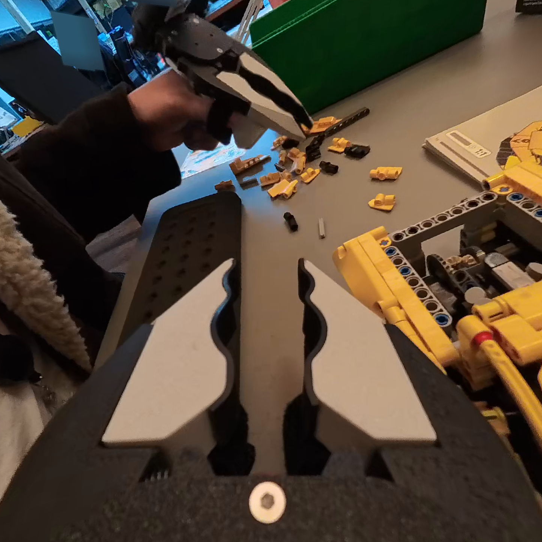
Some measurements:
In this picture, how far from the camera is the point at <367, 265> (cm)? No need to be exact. 16 centimetres.
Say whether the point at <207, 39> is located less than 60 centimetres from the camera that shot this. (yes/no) Yes.
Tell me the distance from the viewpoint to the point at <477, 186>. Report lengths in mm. 227 millimetres.
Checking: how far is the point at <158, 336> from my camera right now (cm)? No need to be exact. 9 centimetres.
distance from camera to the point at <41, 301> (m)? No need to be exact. 0.21 metres.
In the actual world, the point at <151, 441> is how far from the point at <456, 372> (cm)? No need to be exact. 12 centimetres.
